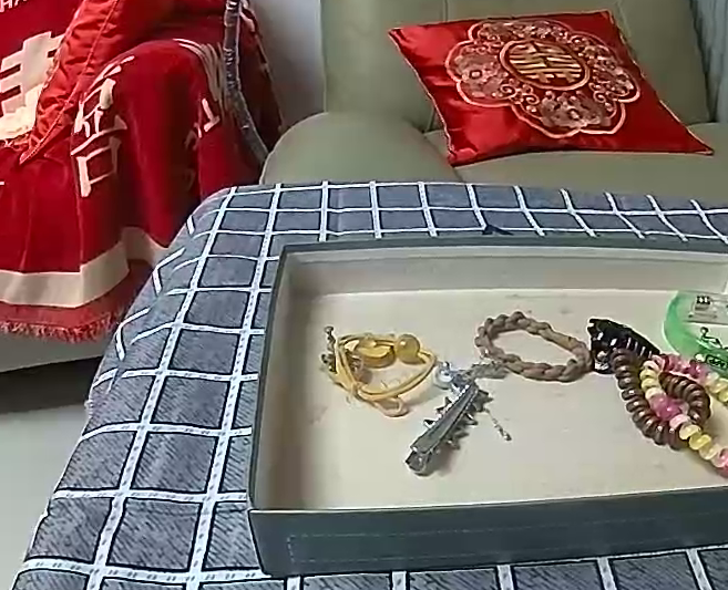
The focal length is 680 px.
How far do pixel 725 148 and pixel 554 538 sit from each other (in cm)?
97.5

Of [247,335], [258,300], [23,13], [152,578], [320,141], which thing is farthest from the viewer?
[23,13]

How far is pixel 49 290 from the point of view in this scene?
953 millimetres

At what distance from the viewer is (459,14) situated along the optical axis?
1213 mm

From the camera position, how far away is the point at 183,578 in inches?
9.29

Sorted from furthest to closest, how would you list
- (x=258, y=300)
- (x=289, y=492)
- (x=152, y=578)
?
1. (x=258, y=300)
2. (x=289, y=492)
3. (x=152, y=578)

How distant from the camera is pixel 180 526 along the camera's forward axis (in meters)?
0.26

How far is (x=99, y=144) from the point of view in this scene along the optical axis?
0.88 metres

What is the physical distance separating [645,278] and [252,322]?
243mm

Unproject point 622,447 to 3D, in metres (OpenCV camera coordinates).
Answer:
(0.115, 0.064, 0.283)

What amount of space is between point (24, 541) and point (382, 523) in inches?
37.79

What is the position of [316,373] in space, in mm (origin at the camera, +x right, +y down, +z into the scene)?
(-23, 39, 335)

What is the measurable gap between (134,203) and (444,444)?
0.77 metres

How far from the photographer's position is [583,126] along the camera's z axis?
0.96 m

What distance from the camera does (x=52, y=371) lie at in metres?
1.32

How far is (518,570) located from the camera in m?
0.23

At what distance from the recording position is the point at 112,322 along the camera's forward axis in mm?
940

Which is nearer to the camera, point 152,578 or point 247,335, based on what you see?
point 152,578

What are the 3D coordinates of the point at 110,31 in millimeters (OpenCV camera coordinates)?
(-394, -443, 994)

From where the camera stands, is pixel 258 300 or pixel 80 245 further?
pixel 80 245

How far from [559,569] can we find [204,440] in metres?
0.17

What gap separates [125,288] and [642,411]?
32.23 inches

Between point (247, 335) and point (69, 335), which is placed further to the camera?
point (69, 335)
